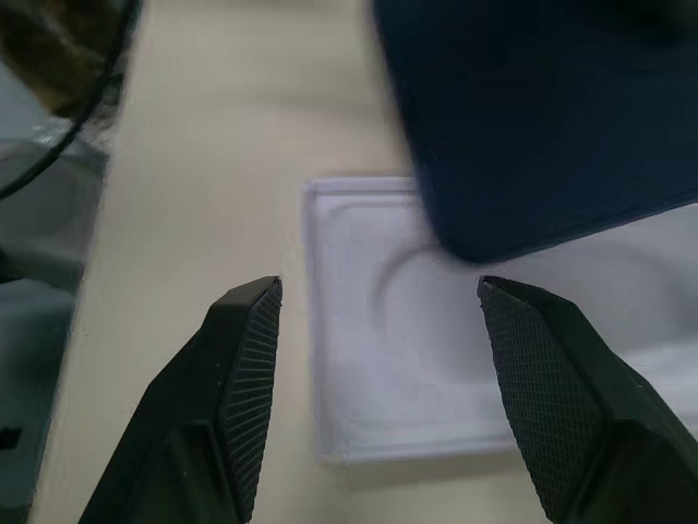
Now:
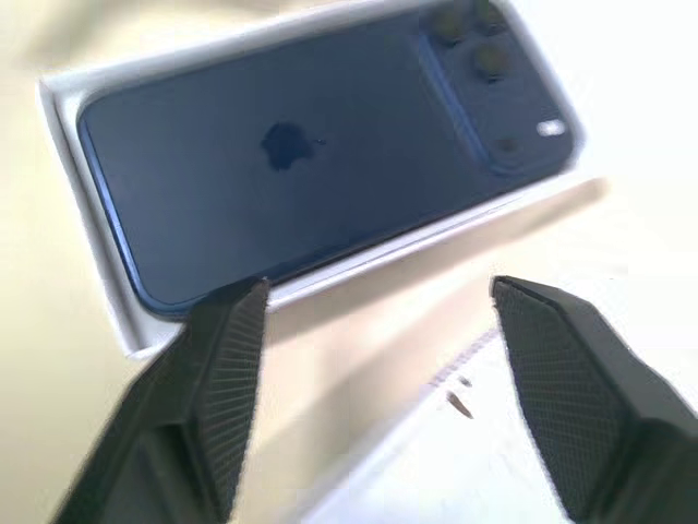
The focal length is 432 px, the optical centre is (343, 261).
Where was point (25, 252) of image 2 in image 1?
hidden
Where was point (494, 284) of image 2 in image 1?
on the gripper
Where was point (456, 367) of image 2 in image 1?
out of view
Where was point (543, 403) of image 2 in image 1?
on the gripper
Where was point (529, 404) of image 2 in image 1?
on the gripper
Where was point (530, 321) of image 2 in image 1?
on the gripper
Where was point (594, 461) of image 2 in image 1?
on the gripper
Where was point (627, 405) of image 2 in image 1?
on the gripper
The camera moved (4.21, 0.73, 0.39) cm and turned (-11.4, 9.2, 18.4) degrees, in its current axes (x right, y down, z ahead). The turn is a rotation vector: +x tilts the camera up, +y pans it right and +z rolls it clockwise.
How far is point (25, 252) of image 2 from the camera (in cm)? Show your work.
Match in image 1: hidden, so can't triangulate
Estimated depth ≈ 12.5 cm
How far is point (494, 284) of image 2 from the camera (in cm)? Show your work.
Match in image 1: it moves with the camera, so can't triangulate
Estimated depth ≈ 10.2 cm
